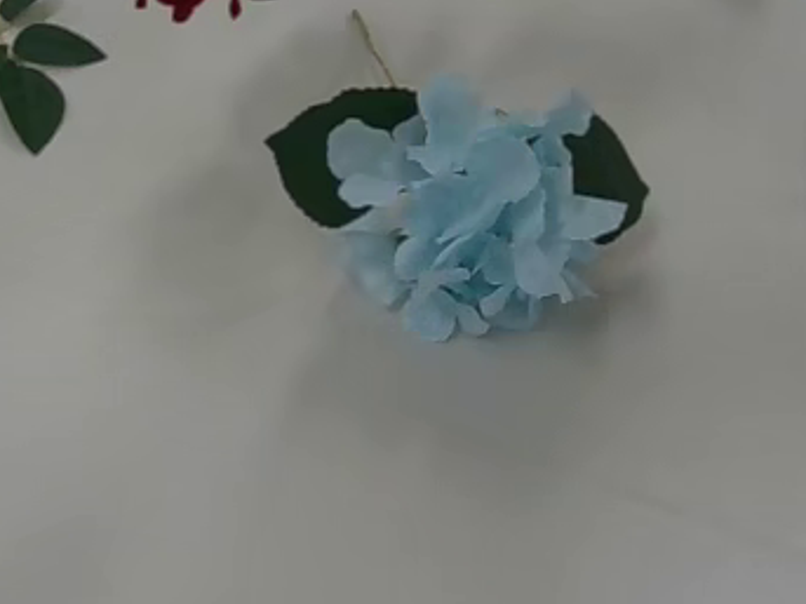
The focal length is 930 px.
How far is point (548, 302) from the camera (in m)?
0.522
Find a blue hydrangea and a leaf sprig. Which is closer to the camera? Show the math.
Blue hydrangea: at (461, 215), depth ≈ 43.1 cm
Leaf sprig: at (34, 104), depth ≈ 56.6 cm
Comparison: 43.1 < 56.6
Closer: blue hydrangea
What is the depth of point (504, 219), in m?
0.437
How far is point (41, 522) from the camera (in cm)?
41.3
